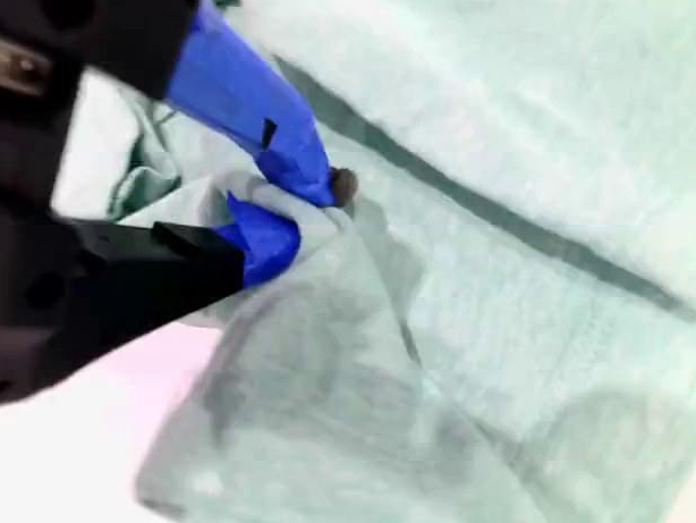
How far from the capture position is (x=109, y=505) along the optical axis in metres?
0.17

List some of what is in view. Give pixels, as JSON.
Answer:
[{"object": "tshirt", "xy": [490, 329]}]

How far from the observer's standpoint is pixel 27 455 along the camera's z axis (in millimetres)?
196

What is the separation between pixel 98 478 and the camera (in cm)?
17.1

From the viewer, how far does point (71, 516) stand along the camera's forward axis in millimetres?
174

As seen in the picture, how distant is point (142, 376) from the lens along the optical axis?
0.560 ft

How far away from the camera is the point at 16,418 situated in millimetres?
206

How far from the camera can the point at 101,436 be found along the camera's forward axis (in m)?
0.17
